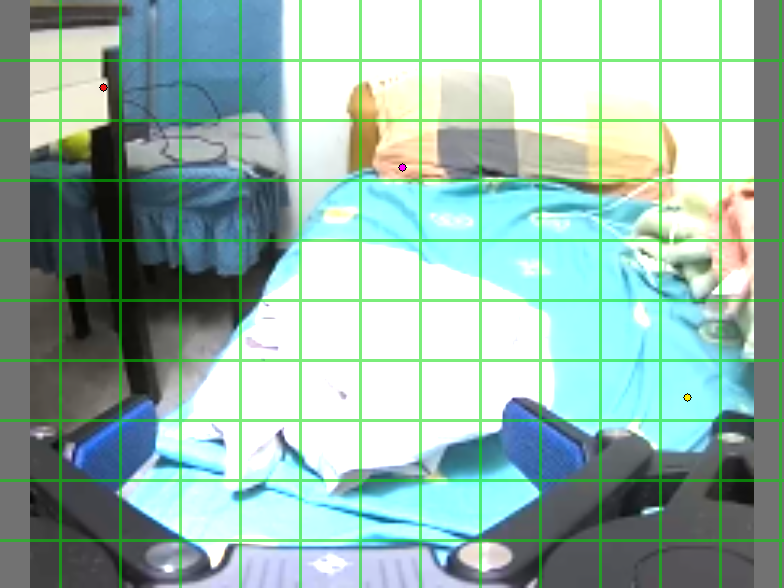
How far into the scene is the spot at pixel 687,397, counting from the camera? 19.0 inches.
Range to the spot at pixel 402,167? 42.3 inches.
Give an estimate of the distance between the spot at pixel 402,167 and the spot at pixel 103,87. 23.8 inches.
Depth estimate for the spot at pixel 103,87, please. 26.7 inches.
